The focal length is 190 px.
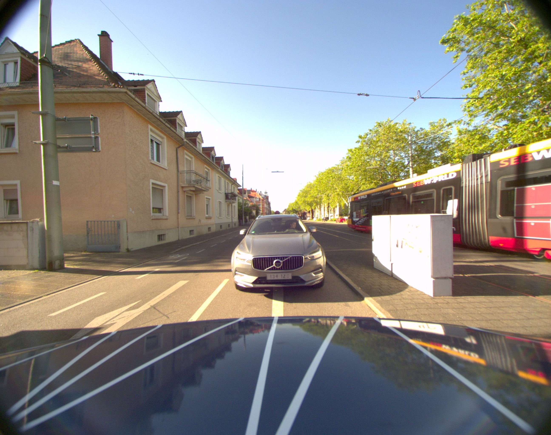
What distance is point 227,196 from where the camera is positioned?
2699cm

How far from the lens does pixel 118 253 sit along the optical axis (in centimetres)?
893

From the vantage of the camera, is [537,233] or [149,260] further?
[149,260]

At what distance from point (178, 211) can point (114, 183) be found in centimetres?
488

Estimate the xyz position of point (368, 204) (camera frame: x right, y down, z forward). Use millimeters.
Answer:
(8217, -1350, 17216)

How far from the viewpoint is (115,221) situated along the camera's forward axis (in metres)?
9.26

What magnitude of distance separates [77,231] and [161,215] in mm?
3947

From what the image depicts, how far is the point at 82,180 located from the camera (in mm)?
9215

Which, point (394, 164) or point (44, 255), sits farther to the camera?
point (394, 164)

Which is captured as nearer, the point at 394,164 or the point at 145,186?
the point at 145,186

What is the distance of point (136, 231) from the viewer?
9887 mm

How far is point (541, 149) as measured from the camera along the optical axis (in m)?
5.02

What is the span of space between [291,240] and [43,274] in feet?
25.1

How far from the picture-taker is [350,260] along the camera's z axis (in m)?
6.74

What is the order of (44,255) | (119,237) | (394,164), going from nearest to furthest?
1. (44,255)
2. (119,237)
3. (394,164)

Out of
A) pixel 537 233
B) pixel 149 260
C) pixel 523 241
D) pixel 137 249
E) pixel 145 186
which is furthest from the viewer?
pixel 145 186

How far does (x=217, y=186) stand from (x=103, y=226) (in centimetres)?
1480

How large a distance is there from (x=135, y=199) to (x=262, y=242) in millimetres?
8835

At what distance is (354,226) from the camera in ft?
55.4

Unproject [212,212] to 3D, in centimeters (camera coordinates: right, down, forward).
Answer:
(-706, -82, 2133)

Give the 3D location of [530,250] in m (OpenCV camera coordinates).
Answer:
(6.87, 0.84, 5.24)

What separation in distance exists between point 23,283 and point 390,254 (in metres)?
9.45

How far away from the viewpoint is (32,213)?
30.4ft
